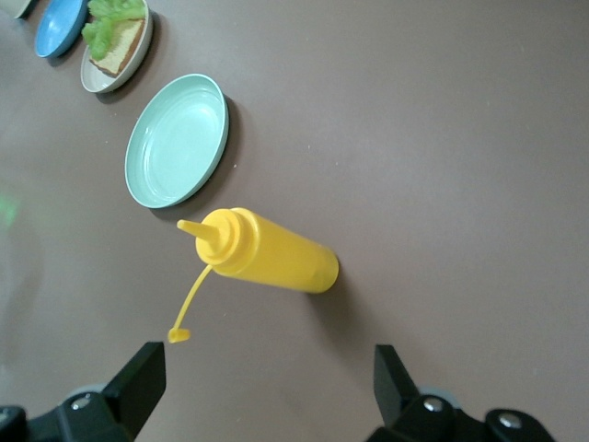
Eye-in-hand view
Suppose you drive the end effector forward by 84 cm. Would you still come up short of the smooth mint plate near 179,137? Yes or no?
No.
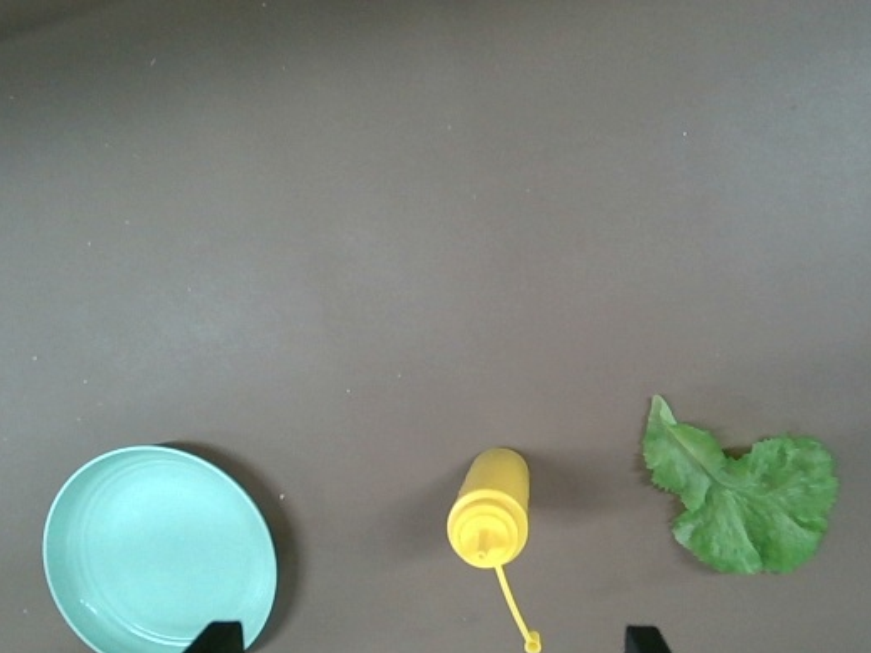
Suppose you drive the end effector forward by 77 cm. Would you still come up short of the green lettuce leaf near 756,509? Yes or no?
No.
